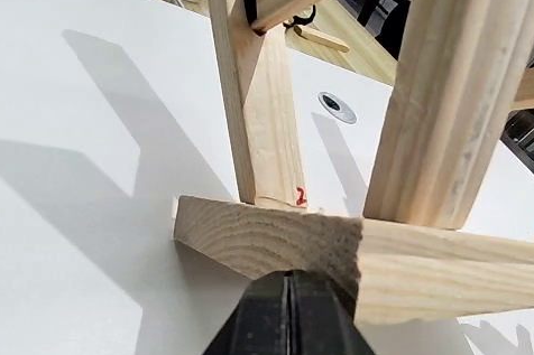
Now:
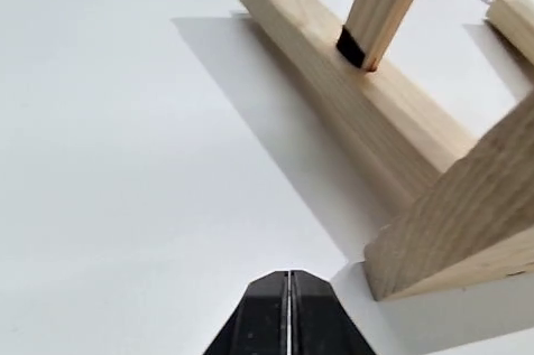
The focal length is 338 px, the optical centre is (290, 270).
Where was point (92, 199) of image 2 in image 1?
out of view
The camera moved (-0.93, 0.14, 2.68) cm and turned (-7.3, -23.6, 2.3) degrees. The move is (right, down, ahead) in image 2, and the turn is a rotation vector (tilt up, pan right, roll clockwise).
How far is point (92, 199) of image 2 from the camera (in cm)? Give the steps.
In image 1: out of view, so can't triangulate
Estimated depth ~ 14.6 cm
